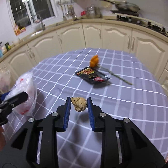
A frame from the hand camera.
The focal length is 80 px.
Of the spot at pixel x=47, y=100 and the spot at pixel x=99, y=120, which sits deeper in the scene?
The spot at pixel x=47, y=100.
Which is nearer to us in this shot, the checked cloth at x=123, y=103 or the spot at pixel x=62, y=36?
The checked cloth at x=123, y=103.
What is the distance between the camera and the spot at pixel x=64, y=29?
~91.5 centimeters.
Find the distance between the spot at pixel x=106, y=50 and the spot at pixel x=99, y=120.
~30.2 centimeters.
From this vantage point, how far off is the spot at pixel x=137, y=85?
~17.0 centimeters.
Could you estimate how far the spot at pixel x=18, y=52 is from the camera?
~71.2 centimeters.
